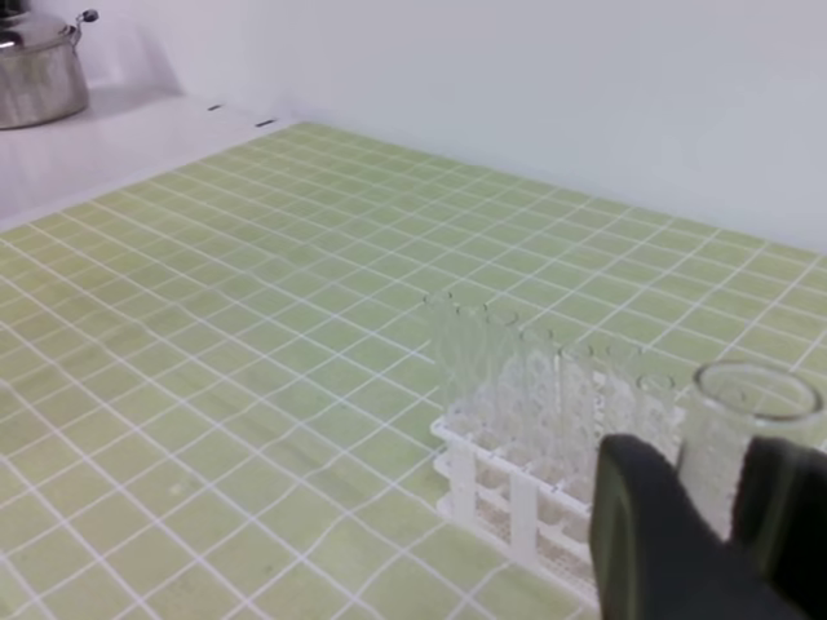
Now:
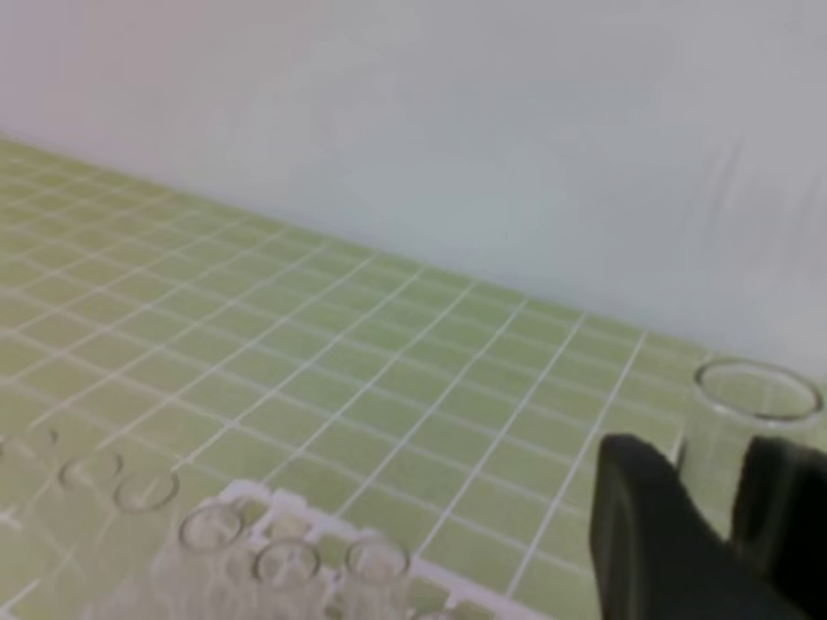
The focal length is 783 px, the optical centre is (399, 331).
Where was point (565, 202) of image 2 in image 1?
[805, 156]
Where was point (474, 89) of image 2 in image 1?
[723, 64]
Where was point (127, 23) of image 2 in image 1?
[435, 30]
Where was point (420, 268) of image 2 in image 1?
[672, 217]
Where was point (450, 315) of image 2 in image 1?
[695, 256]
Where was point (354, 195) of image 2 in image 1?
[615, 158]
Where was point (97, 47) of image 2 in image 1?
[411, 50]
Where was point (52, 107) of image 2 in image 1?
[374, 100]
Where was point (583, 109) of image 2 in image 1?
[820, 76]
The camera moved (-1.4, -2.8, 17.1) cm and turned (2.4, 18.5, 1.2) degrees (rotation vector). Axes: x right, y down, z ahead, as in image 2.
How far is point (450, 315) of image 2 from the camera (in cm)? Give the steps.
In image 1: (695, 256)
Lens distortion: small
Corrected for the turn = (695, 256) rotated by (-2.4, -18.5, -1.2) degrees = (428, 290)
Shift in y = 290 - 315 = -25 px
Pixels from centre = 290 - 331 = -41 px
Depth = (focal length × move down - pixels from centre × move ahead) / shift = (783 × (-2.8) - (-41) × 17.1) / (-25) = (-2192.4 - (-701.1)) / (-25) = -1491.3 / (-25) = 59.7 cm
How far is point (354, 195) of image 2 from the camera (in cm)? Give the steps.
In image 1: (615, 158)
Lens distortion: small
Corrected for the turn = (615, 158) rotated by (-2.4, -18.5, -1.2) degrees = (353, 196)
Shift in x = 353 - 354 = -1 px, too small to triangulate
Depth ≈ 67.0 cm
